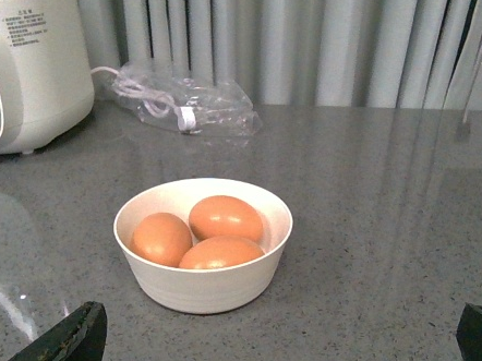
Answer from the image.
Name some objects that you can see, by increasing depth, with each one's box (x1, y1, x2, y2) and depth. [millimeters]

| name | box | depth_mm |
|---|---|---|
| white bowl | [113, 178, 293, 314] | 258 |
| brown egg | [179, 236, 264, 269] | 268 |
| brown egg | [129, 213, 192, 267] | 285 |
| brown egg | [189, 195, 264, 243] | 317 |
| clear plastic bag | [103, 60, 262, 136] | 603 |

